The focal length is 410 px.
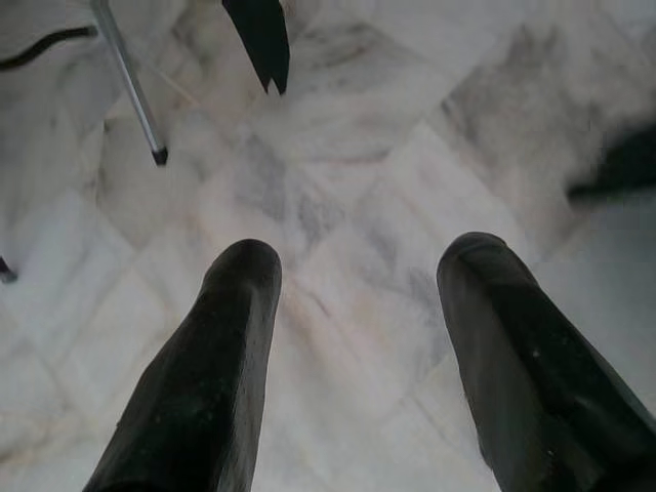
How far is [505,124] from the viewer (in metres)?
0.65

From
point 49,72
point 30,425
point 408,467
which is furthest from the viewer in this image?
point 49,72

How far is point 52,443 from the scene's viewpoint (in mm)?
771

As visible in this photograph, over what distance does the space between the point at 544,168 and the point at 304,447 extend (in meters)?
0.57

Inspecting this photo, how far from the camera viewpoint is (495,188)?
2.107ft

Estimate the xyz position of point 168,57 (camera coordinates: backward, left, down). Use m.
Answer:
(-0.837, 0.335, -0.389)

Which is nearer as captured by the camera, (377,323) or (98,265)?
(377,323)

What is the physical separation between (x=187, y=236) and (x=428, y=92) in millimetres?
496

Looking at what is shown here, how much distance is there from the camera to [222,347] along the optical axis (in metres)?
0.06

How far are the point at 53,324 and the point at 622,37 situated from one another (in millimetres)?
1123

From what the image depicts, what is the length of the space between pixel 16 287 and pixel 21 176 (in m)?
0.23

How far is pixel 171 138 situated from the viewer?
795mm

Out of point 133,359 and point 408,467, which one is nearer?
point 408,467

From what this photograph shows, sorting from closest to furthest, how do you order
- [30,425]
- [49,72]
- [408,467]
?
[408,467] → [30,425] → [49,72]

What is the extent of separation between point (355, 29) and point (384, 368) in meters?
0.62

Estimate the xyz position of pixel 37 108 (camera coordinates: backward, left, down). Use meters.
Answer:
(-0.880, 0.640, -0.301)

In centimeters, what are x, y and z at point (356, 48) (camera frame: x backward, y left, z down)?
(-75.7, -4.6, -36.7)

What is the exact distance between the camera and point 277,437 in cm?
65.9

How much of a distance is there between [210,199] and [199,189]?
0.108 feet

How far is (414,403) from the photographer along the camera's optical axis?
0.62m

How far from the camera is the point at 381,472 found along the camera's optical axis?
2.027 feet

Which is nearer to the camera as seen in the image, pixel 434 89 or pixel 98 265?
pixel 434 89

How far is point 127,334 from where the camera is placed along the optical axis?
75.6 cm
